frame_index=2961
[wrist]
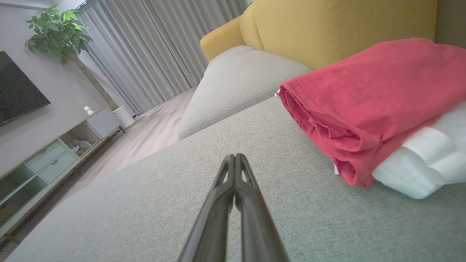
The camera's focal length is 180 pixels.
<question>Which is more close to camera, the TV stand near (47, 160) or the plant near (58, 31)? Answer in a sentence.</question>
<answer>The nearer to the camera, of the TV stand near (47, 160) and the plant near (58, 31), is the TV stand.</answer>
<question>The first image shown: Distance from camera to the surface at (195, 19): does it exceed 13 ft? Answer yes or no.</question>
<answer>no</answer>
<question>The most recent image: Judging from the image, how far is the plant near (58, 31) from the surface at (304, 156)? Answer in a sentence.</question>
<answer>The surface at (304, 156) lies at a distance from the plant near (58, 31) of about 11.5 ft.</answer>
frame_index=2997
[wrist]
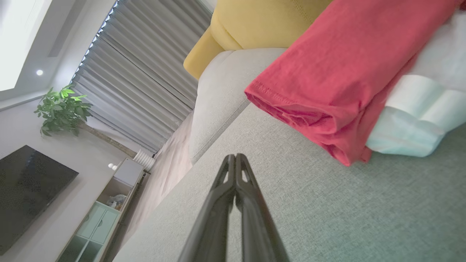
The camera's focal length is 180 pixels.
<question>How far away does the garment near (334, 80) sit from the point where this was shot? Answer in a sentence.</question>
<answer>From where the picture was taken, the garment near (334, 80) is about 0.5 ft away.</answer>
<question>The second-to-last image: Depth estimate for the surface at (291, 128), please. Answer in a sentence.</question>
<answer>The surface at (291, 128) appears at a camera distance of 0.9 ft.</answer>
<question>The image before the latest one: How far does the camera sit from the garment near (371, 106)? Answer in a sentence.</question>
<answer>The range from the camera to the garment near (371, 106) is 0.5 ft.</answer>
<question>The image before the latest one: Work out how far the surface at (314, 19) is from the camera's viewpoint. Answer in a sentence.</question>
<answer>The surface at (314, 19) is at a depth of 1.7 ft.</answer>
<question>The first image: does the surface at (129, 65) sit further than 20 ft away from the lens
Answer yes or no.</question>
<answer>no</answer>
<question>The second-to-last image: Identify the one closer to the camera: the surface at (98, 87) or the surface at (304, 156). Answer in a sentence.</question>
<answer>Of the surface at (98, 87) and the surface at (304, 156), the camera is closer to the surface at (304, 156).</answer>
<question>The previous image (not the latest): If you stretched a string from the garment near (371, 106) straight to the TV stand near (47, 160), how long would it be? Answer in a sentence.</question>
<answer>distance from the garment near (371, 106) to the TV stand near (47, 160) is roughly 8.3 ft</answer>
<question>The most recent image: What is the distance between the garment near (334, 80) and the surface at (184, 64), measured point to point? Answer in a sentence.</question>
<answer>The distance from the garment near (334, 80) to the surface at (184, 64) is 9.5 ft.</answer>
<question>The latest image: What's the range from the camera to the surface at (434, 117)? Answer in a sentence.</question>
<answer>The depth of the surface at (434, 117) is 0.3 ft.</answer>
